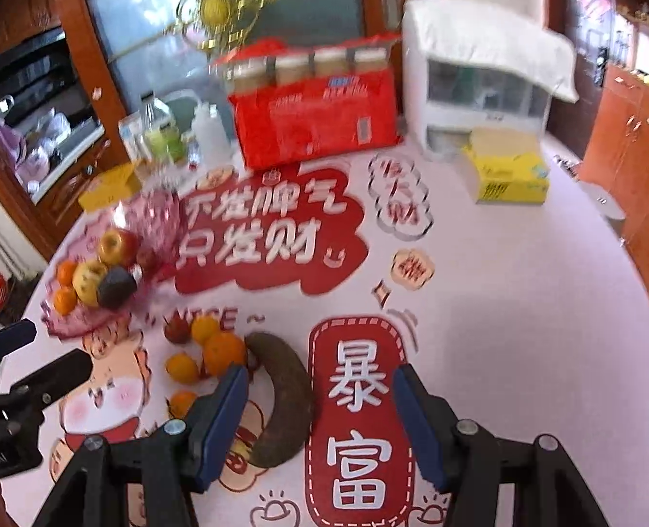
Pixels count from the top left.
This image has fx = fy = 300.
the loose oranges @ <223, 353> observed depth (cm): 25
farther of the dark brown banana @ <281, 404> and pixel <405, 81>: pixel <405, 81>
less depth (pixel <436, 407> vs pixel <379, 407>): pixel <436, 407>
camera-to-pixel <221, 336> distance (cm): 26
depth reading for pixel <277, 347> (cm): 26
pixel <281, 248> camera range (cm): 38
distance camera to pixel <200, 291> (cm): 35
